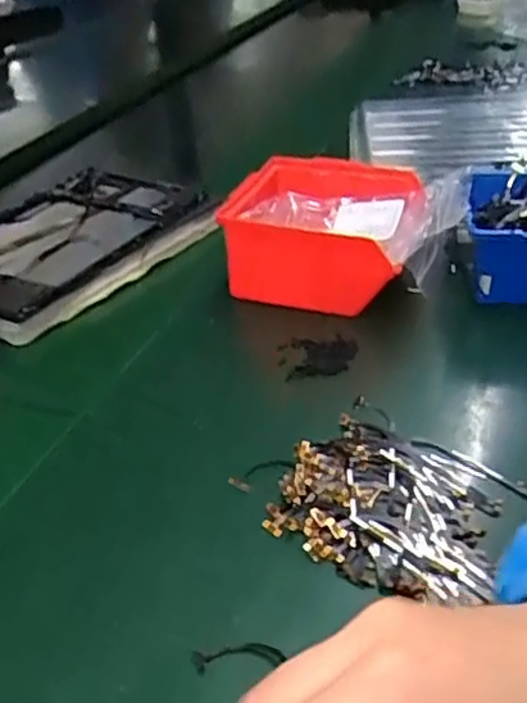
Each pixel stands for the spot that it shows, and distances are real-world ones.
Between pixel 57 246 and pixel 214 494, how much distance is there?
0.298m

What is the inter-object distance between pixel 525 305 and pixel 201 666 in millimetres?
347

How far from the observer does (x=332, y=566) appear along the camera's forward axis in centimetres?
33.8

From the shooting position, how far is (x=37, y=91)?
5.127 ft

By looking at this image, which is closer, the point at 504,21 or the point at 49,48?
the point at 504,21

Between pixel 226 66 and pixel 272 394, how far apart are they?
1.297 meters

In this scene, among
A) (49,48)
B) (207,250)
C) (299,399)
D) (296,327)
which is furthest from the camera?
(49,48)

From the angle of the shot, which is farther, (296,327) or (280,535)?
(296,327)

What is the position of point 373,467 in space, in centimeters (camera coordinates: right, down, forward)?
(5.9, 6.3, 38.8)

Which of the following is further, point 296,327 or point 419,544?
point 296,327

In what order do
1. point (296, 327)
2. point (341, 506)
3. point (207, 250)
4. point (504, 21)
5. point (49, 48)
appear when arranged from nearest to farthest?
point (341, 506), point (296, 327), point (207, 250), point (504, 21), point (49, 48)

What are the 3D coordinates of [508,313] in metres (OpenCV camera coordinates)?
(0.179, -0.026, 0.537)

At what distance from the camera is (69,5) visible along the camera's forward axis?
4.833 feet

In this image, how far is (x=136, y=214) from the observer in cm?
63.3

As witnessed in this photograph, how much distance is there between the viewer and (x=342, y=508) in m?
0.360

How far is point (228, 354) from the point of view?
494 mm

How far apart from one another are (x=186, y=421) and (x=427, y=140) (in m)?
0.373

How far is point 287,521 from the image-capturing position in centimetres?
36.0

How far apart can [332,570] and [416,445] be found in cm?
10.0

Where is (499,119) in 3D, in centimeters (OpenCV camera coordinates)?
(21.3, -20.5, 68.1)

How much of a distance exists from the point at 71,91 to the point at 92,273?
1170mm

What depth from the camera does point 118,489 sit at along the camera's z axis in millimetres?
396

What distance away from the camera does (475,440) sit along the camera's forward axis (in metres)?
0.407
